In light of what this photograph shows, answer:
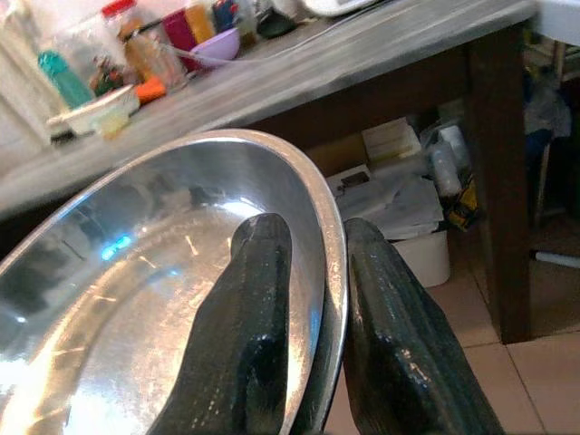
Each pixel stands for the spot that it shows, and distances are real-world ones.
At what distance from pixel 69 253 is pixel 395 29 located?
55.7 cm

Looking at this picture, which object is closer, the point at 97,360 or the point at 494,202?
the point at 97,360

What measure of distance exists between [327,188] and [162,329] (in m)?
0.098

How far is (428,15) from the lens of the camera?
552mm

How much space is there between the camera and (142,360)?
0.488 feet

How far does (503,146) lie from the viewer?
0.556 metres

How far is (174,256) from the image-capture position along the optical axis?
180 mm

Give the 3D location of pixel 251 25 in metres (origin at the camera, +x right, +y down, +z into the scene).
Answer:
(-0.108, -0.531, 1.045)

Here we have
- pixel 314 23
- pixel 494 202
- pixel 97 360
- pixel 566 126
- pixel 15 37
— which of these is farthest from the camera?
pixel 15 37

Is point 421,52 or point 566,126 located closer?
point 421,52

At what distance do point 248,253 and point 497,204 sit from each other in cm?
65.7

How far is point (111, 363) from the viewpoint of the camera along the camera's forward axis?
0.512 feet

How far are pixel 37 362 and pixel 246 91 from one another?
0.538m

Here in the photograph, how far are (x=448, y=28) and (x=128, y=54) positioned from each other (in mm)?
952

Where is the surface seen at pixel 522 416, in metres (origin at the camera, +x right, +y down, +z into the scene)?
(0.479, 0.418, 0.760)

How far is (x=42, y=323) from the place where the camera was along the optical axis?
176mm

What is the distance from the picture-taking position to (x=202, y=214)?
0.181 metres

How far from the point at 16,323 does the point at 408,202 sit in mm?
910

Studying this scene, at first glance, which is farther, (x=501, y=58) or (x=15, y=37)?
(x=15, y=37)

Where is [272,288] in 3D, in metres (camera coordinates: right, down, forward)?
(-0.003, 0.014, 0.068)

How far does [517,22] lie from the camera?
44.0 centimetres

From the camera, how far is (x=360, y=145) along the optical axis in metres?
1.084

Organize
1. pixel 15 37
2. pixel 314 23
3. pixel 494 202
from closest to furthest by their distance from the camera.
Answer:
pixel 494 202 → pixel 314 23 → pixel 15 37
